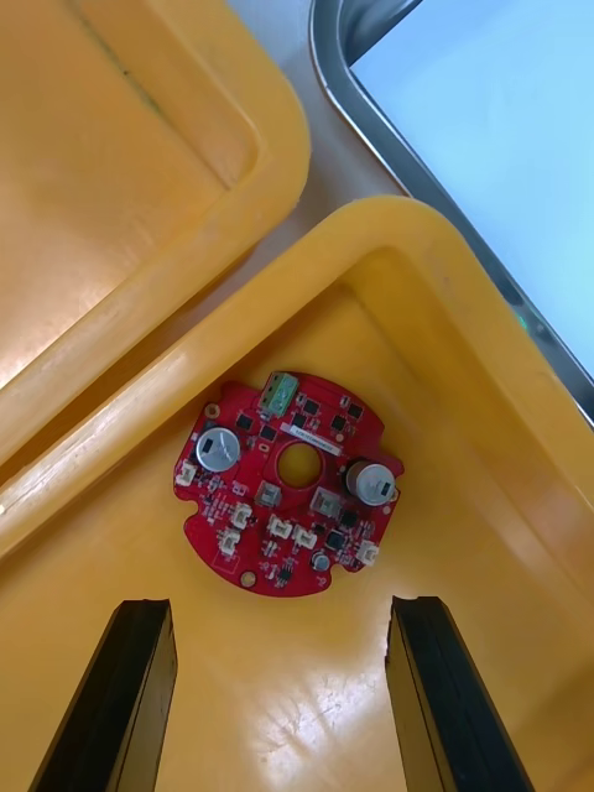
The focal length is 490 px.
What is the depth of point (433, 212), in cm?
13.7
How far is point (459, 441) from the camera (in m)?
0.216
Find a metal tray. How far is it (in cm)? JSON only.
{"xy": [334, 34], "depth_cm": 16.4}
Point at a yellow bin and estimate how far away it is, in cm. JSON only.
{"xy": [498, 488], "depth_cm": 22.1}
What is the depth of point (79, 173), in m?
0.186
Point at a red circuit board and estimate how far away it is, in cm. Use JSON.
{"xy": [339, 427], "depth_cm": 20.4}
